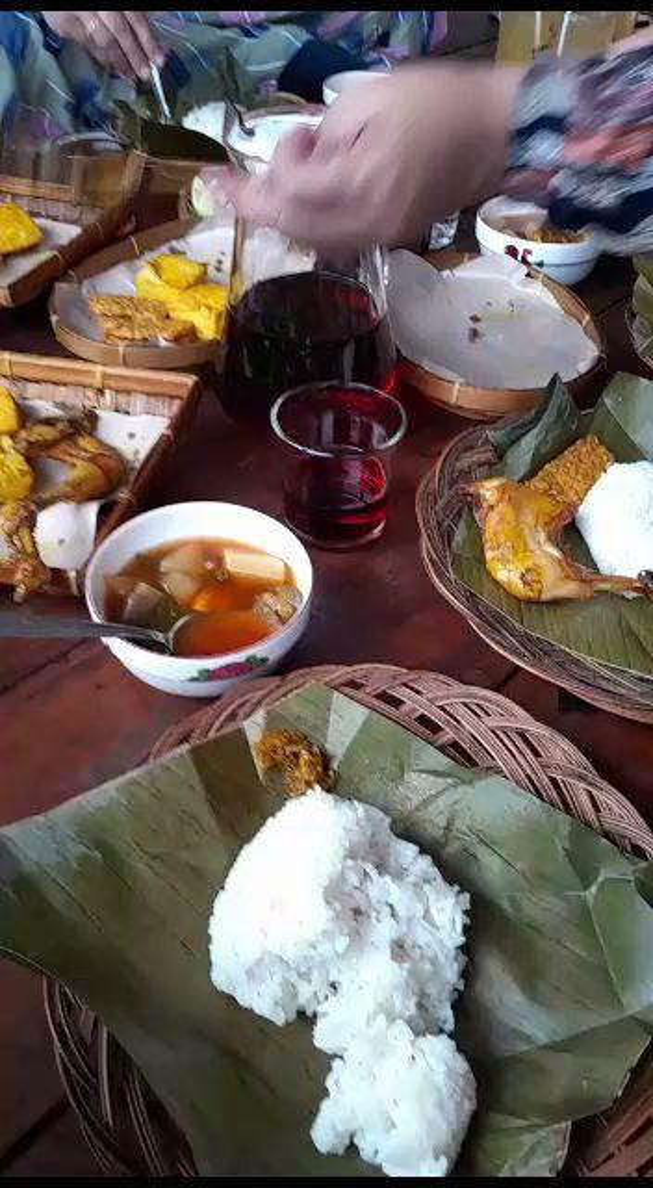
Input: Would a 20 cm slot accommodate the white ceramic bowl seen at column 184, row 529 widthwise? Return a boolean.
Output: True
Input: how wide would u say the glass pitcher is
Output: Roughly 12.3 cm.
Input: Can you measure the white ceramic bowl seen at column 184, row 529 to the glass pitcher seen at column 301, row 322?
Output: Around 18.5 cm, point to point.
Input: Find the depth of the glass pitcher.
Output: Roughly 108.9 cm.
